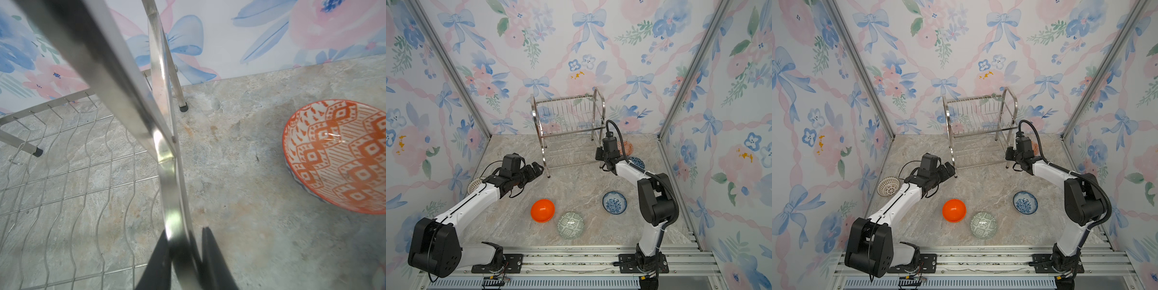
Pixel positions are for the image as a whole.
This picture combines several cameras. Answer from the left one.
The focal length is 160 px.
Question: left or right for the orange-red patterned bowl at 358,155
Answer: Right.

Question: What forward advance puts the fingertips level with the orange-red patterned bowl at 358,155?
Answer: ~4.0 inches.

